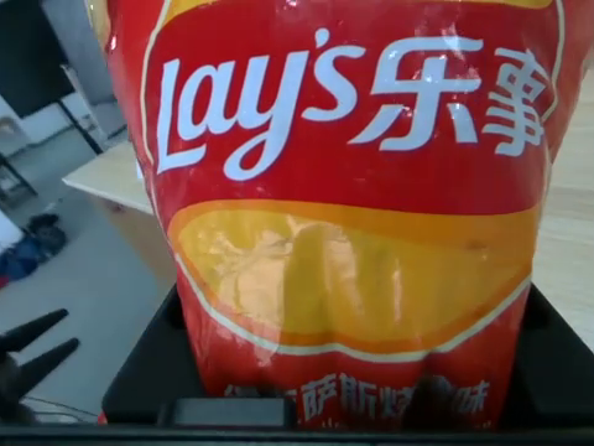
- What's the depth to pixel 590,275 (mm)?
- 243 millimeters
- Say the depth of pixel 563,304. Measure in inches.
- 9.4 inches
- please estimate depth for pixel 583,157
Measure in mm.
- 319 millimeters
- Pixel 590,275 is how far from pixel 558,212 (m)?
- 0.063 meters
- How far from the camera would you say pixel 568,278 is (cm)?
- 24.9 centimeters
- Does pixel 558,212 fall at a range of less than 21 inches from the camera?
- Yes
